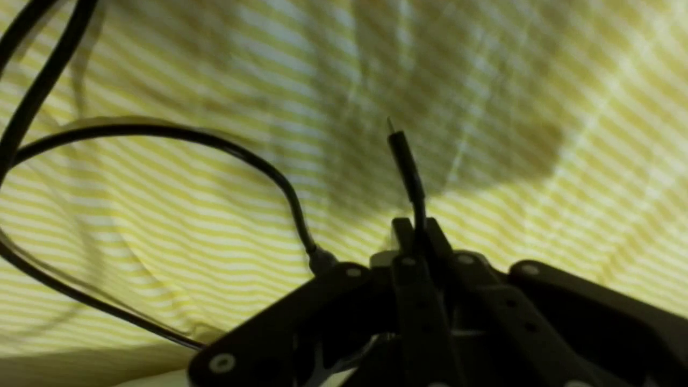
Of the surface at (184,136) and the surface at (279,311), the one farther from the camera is the surface at (184,136).
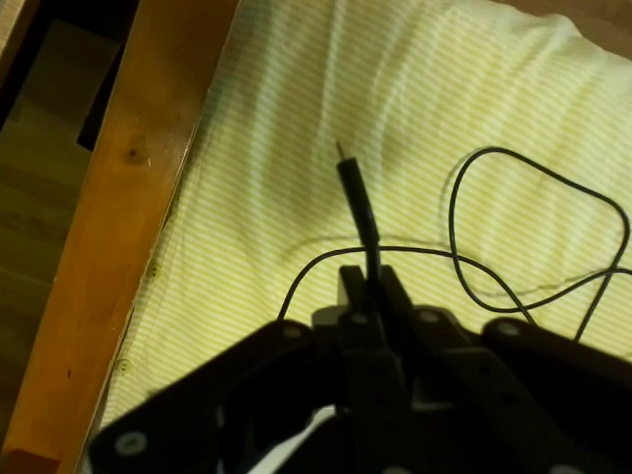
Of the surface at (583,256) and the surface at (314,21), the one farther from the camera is the surface at (583,256).
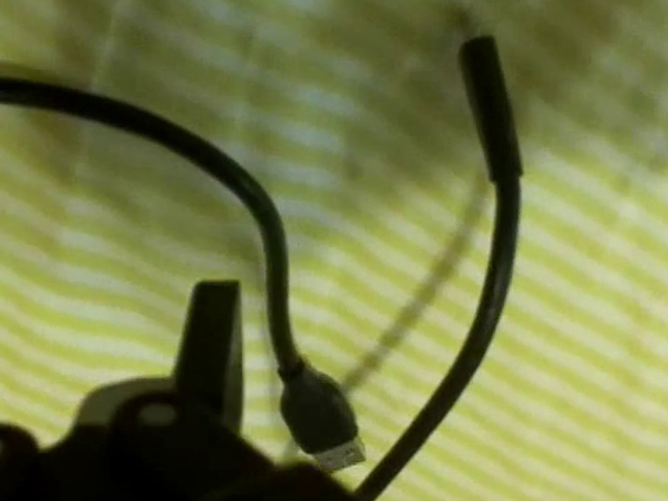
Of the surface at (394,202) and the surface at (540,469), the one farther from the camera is the surface at (540,469).
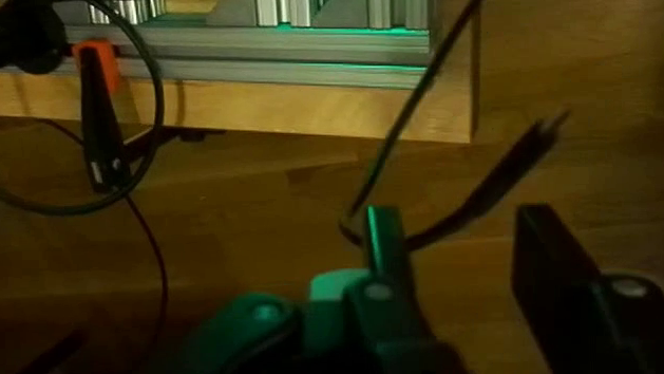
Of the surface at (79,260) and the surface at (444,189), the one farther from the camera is the surface at (79,260).
